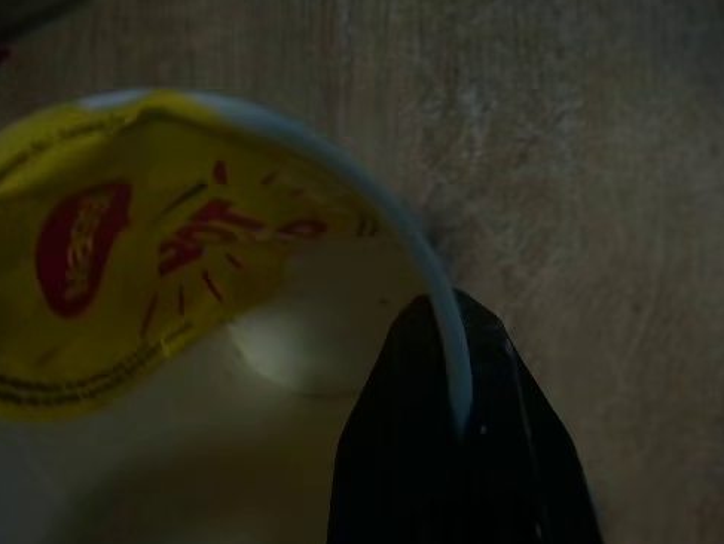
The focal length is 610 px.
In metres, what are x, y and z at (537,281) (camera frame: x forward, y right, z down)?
(0.182, 0.054, 0.003)

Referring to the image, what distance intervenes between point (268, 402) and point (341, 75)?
0.367 feet

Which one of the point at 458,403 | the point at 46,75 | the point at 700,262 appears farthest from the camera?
the point at 46,75

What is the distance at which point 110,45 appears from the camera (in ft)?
0.769

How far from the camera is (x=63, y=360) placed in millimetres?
87

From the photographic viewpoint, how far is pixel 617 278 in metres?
0.174

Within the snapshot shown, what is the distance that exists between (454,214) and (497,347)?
12.0 cm

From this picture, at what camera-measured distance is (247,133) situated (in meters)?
0.064

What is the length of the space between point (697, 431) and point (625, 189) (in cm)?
7.4

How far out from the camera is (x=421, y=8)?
0.618ft

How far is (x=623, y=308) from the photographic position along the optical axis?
17.4 centimetres

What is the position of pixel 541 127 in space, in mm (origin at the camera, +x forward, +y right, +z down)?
(178, 55, -44)

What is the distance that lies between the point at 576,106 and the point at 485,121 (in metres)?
0.027

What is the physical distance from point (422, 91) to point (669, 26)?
7.4 centimetres

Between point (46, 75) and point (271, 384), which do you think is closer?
point (271, 384)

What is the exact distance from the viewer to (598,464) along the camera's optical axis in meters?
0.180

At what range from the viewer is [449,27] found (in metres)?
0.185

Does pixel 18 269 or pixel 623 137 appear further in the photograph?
pixel 623 137

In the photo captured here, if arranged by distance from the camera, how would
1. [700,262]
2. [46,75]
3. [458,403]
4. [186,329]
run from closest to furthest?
[458,403] → [186,329] → [700,262] → [46,75]

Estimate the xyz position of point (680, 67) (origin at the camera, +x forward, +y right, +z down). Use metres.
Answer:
(0.163, 0.090, -0.058)

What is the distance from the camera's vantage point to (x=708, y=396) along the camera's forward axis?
6.60 inches

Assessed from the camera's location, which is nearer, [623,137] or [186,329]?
[186,329]
